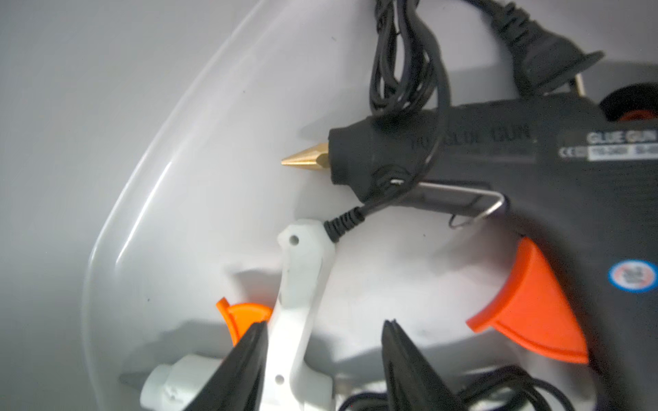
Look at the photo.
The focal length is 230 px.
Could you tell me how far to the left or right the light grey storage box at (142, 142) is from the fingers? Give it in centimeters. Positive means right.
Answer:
-9.9
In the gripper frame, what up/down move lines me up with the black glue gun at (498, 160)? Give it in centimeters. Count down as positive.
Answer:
-6.3
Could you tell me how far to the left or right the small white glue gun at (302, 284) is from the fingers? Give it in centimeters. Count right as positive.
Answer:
-1.0
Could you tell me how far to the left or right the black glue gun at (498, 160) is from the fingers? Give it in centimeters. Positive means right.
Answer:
6.4
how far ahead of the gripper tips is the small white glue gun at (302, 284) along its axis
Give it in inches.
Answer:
0.7
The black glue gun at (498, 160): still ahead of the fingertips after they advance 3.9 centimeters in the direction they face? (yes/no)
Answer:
no
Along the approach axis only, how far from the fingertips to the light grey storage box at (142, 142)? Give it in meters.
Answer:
0.062
